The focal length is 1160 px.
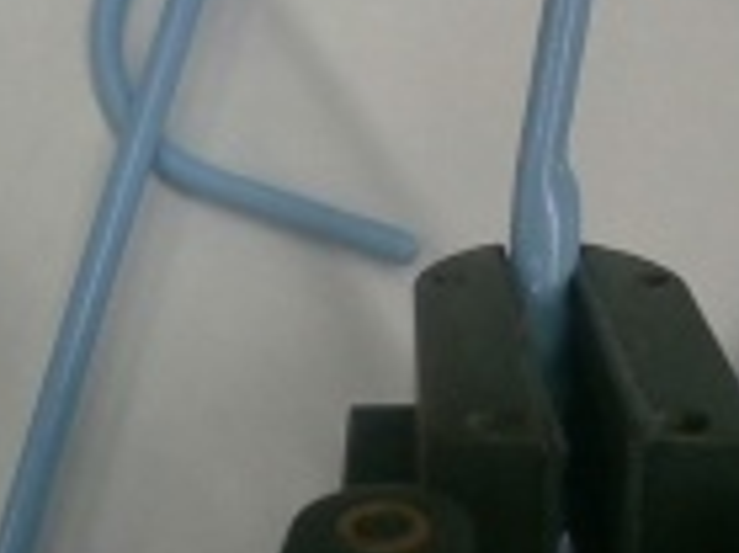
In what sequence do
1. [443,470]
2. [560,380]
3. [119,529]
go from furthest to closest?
[119,529] > [560,380] > [443,470]

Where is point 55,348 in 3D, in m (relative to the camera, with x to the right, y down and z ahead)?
(-0.039, 0.009, 0.149)

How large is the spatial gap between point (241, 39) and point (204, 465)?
58mm

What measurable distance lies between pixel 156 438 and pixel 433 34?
6.6 cm

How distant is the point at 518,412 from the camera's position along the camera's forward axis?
0.079m

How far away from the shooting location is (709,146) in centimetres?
15.7

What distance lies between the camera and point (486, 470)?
7.5 centimetres

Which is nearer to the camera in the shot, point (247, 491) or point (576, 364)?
point (576, 364)

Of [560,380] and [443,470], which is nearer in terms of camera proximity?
[443,470]

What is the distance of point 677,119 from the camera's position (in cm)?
15.8

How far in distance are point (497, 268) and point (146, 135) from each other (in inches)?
2.63

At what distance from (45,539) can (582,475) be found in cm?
8.0

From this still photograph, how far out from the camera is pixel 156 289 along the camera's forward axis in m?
0.151

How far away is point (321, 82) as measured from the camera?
15.8cm

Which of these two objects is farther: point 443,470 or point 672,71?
point 672,71

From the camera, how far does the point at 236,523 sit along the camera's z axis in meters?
0.144

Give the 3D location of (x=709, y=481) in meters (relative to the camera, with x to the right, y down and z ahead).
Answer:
(0.022, 0.013, 0.073)

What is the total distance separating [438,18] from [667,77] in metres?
0.033

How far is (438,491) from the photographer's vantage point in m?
0.075

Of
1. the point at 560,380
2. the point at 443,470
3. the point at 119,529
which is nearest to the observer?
the point at 443,470

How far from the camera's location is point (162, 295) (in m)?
0.151

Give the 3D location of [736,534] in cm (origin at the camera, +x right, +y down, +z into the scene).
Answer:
(2.3, 1.6, 7.2)
